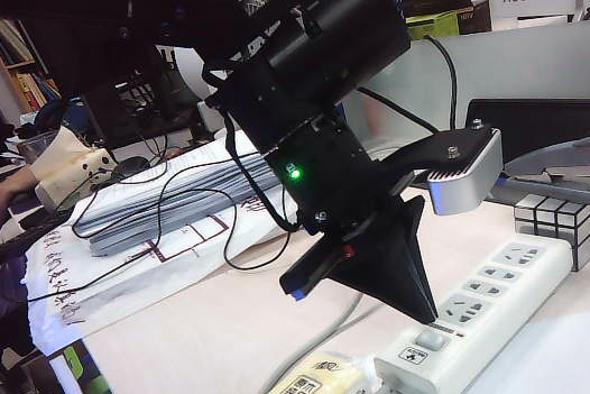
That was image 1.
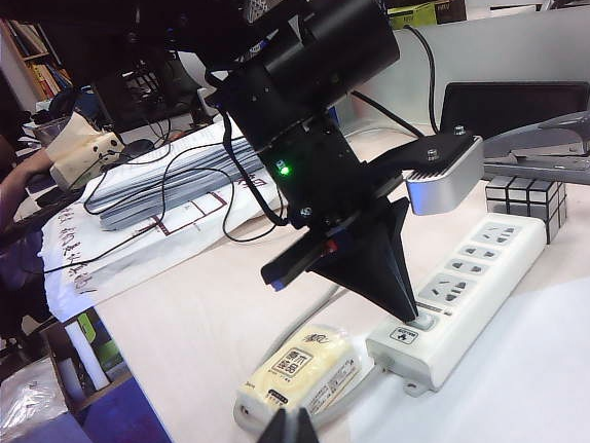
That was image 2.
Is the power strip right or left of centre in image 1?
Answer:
right
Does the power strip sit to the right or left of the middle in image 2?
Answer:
right
